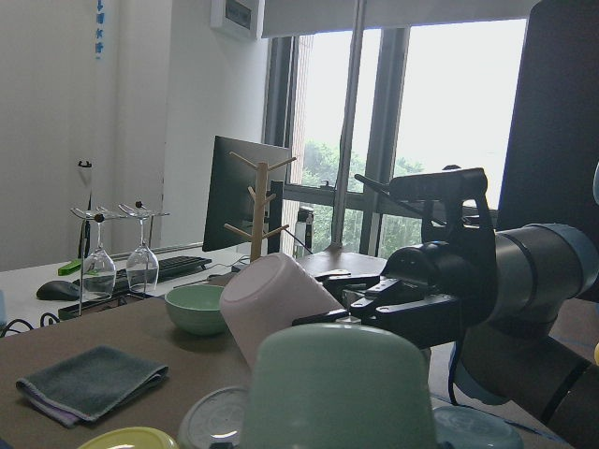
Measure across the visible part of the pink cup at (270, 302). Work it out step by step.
True span ≈ 6.3 cm
Edge pixels: (230, 329), (310, 276)
Apparent span = √((310 - 230)² + (329 - 276)²) = 96 px
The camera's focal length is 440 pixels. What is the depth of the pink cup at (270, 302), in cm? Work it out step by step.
Depth = focal length · true span / apparent span = 440 · 6.3 / 96 = 28.9 cm
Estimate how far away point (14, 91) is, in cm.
229.9
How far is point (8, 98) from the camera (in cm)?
228.5
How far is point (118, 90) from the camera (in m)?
2.551
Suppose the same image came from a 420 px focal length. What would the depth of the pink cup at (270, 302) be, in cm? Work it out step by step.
Depth = focal length · true span / apparent span = 420 · 6.3 / 96 = 27.6 cm
